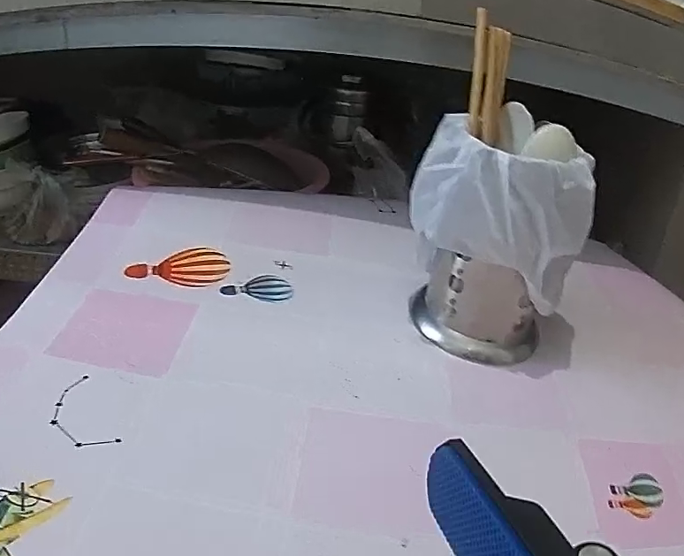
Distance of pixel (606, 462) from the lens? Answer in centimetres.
roughly 34.5 cm
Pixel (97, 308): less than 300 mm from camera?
nope
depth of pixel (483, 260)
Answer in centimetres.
roughly 38.3 cm
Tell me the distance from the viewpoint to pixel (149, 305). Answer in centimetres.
roughly 42.6 cm
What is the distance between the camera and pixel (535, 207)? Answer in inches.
roughly 14.0 in
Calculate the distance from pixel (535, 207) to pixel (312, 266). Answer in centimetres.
roughly 22.7 cm
